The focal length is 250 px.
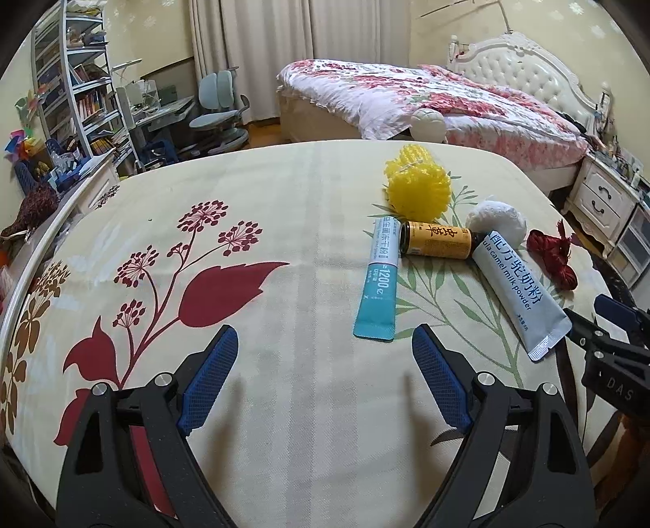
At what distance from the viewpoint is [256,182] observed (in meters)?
0.27

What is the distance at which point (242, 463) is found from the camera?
91 millimetres

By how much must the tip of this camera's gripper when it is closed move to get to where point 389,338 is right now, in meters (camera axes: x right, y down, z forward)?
(0.037, 0.009, 0.005)

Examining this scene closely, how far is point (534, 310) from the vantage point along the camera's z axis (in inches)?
4.71

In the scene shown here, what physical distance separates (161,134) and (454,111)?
250.5 cm

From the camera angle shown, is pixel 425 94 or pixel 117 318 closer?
pixel 117 318

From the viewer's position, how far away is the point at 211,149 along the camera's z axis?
1.98 metres

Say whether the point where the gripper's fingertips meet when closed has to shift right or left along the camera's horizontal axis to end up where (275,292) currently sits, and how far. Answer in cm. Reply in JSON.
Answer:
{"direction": "left", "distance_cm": 3.3}

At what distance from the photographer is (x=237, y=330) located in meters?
0.14

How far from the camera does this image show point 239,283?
170 mm

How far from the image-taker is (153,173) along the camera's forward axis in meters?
0.35

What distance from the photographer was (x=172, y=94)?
182.5 centimetres

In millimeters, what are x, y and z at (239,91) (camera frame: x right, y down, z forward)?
(-914, -1811, 2102)

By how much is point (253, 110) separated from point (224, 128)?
21.10 inches

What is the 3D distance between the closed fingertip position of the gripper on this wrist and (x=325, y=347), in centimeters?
1.4

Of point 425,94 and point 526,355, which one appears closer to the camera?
point 526,355

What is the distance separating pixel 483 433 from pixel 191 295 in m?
0.19

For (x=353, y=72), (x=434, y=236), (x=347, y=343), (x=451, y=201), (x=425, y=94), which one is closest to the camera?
(x=347, y=343)

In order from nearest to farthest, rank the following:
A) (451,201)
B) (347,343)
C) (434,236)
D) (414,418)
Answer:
(414,418), (347,343), (434,236), (451,201)

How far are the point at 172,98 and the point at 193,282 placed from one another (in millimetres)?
2866

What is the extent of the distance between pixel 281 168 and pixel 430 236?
205 mm

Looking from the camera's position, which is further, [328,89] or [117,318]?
[328,89]

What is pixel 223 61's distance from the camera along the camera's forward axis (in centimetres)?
176.7

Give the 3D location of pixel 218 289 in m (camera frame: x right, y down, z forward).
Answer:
(-0.077, 0.019, 0.168)

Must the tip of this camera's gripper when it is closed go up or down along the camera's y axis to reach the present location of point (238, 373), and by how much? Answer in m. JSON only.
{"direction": "down", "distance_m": 0.028}

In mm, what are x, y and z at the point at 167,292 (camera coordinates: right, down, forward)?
(-124, 24, 168)

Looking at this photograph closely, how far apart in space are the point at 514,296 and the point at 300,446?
15.8cm
